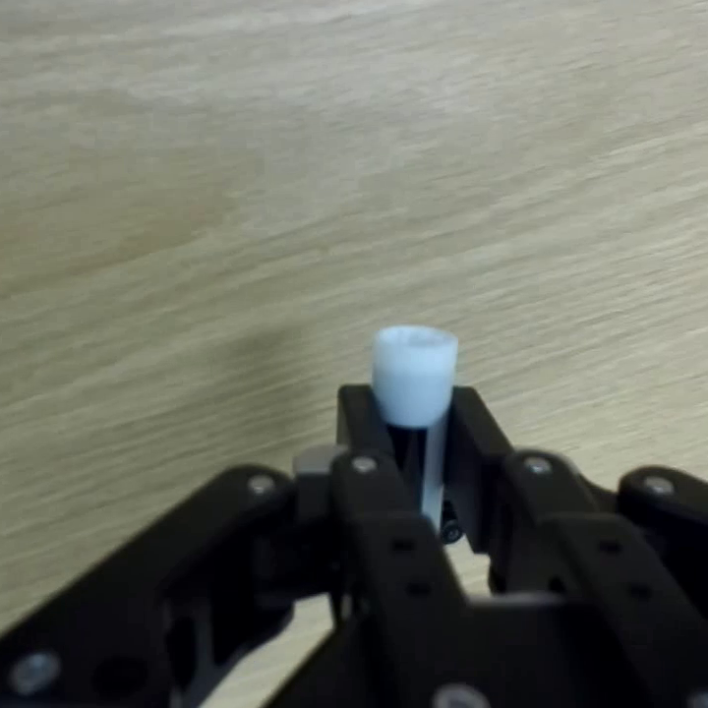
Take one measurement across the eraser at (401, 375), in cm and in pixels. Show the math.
True size ≈ 1.7 cm
Edge pixels: (373, 373), (453, 380)
Apparent size = √((453 − 373)² + (380 − 373)²) = 80 px
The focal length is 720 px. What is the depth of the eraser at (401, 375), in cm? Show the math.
Distance = focal length × true size ÷ apparent size = 720 × 1.7 ÷ 80 = 15.3 cm
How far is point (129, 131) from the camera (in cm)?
18.2
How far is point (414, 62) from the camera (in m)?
0.19
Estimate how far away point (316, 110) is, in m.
0.19
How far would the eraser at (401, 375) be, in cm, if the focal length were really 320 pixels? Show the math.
Distance = focal length × true size ÷ apparent size = 320 × 1.7 ÷ 80 = 6.8 cm
